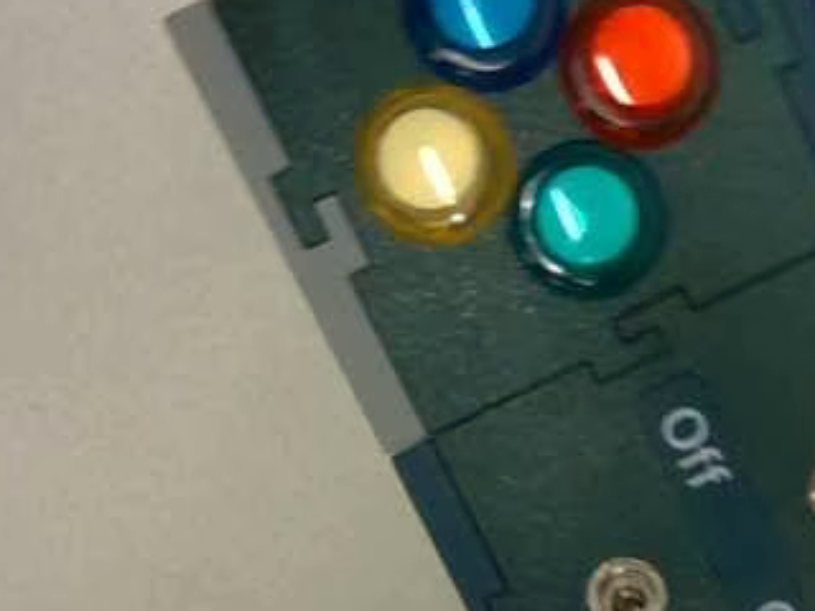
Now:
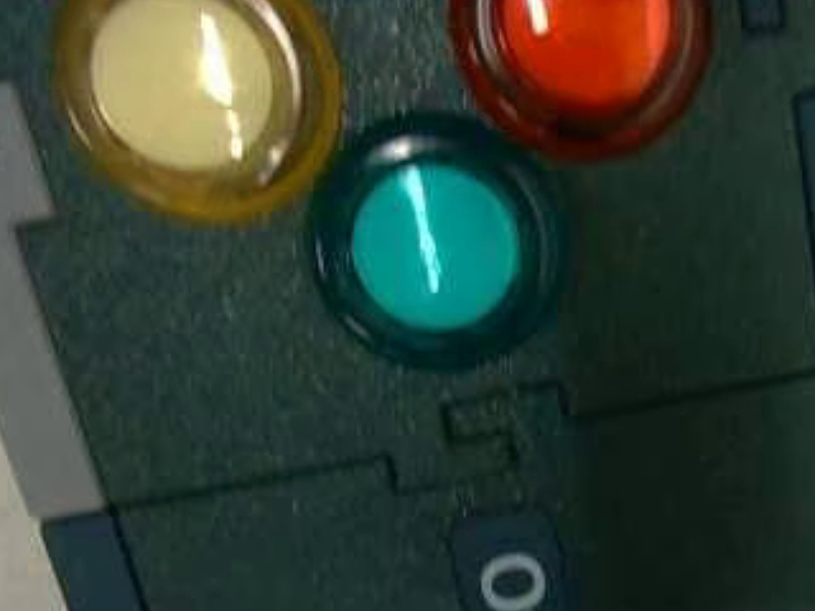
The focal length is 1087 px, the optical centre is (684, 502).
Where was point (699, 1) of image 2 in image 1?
[704, 33]
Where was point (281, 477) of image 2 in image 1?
[526, 391]
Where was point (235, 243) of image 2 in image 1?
[471, 252]
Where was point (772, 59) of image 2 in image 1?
[758, 53]
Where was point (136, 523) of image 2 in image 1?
[446, 442]
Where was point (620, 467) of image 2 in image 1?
[733, 334]
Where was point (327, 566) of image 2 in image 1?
[565, 444]
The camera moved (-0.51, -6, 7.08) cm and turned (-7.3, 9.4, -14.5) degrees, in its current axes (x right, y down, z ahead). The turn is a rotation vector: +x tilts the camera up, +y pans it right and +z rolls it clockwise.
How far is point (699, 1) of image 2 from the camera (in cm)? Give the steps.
Match in image 1: (704, 33)
Lens distortion: small
Without the rotation = (704, 33) rotated by (7.3, -9.4, 14.5) degrees = (666, -143)
Shift in y = -143 - 1 = -144 px
Pixels from centre = -143 - 502 = -645 px
Depth = (focal length * move down - pixels from centre * move ahead) / shift = (1087 * (-6) - (-645) * 7.08) / (-144) = (-6522 - (-4566.6)) / (-144) = -1955.4 / (-144) = 13.6 cm
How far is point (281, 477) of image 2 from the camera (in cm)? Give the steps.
Match in image 1: (526, 391)
Lens distortion: small
Without the rotation = (526, 391) rotated by (7.3, -9.4, 14.5) degrees = (387, 181)
Shift in y = 181 - 477 = -296 px
Pixels from centre = 181 - 502 = -321 px
Depth = (focal length * move down - pixels from centre * move ahead) / shift = (1087 * (-6) - (-321) * 7.08) / (-296) = (-6522 - (-2272.68)) / (-296) = -4249.32 / (-296) = 14.4 cm
